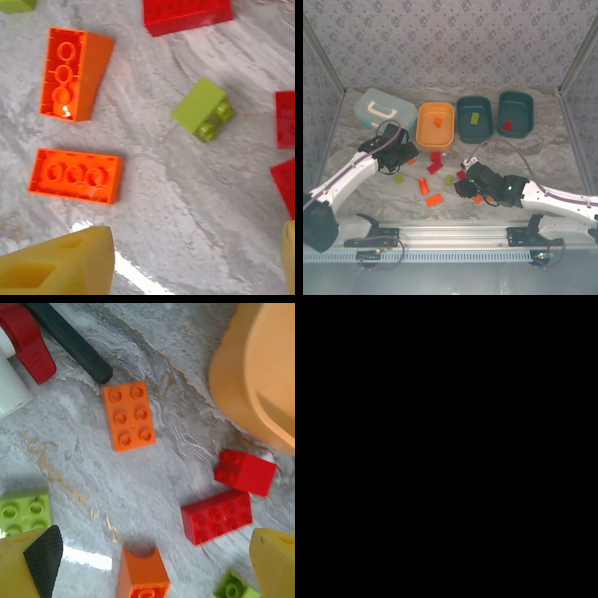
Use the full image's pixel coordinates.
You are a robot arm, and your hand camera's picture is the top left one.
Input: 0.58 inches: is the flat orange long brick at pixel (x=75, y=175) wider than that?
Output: yes
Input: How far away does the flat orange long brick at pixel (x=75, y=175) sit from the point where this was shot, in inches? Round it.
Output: Approximately 9 inches.
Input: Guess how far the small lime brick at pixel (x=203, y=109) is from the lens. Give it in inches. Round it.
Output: 8 inches from the camera.
